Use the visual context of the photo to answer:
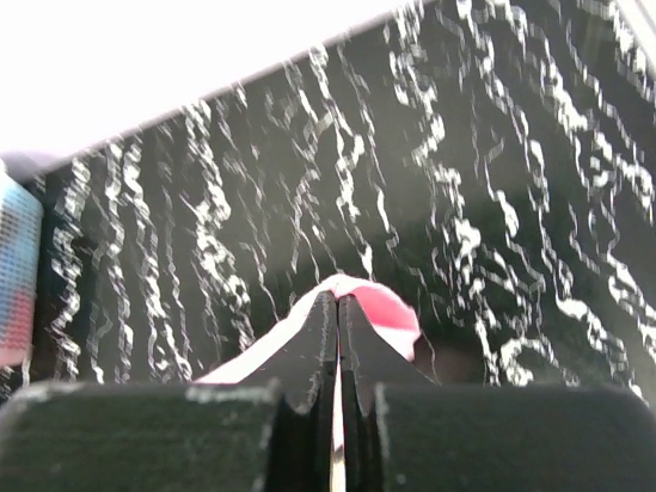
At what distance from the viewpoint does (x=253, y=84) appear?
726mm

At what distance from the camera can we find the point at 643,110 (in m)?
0.519

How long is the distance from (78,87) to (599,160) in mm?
699

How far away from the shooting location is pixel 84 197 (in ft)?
2.592

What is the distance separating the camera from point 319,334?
0.349ft

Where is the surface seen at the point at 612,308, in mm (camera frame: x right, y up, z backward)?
(300, -66, -481)

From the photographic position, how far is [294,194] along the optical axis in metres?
0.651

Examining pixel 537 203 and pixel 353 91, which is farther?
pixel 353 91

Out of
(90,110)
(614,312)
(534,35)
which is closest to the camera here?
(614,312)

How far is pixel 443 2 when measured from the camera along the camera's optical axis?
0.647 metres

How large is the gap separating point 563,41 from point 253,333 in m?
0.544

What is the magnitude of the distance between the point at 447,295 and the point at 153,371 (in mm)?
415

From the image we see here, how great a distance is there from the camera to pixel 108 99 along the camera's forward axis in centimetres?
71.0

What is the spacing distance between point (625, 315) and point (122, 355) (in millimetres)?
647

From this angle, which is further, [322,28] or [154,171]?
[154,171]

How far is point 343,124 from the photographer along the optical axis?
652mm

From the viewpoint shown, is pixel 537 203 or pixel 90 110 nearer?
pixel 537 203

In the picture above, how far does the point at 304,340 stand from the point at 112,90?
0.713 meters

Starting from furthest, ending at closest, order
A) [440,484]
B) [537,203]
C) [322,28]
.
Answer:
[322,28] > [537,203] > [440,484]

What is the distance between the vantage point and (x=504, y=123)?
1.877 feet

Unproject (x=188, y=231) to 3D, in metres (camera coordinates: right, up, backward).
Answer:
(-0.206, 0.022, -0.697)

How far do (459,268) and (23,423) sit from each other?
54.4 cm

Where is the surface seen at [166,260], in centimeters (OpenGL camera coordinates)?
(-23.8, -2.2, -69.7)
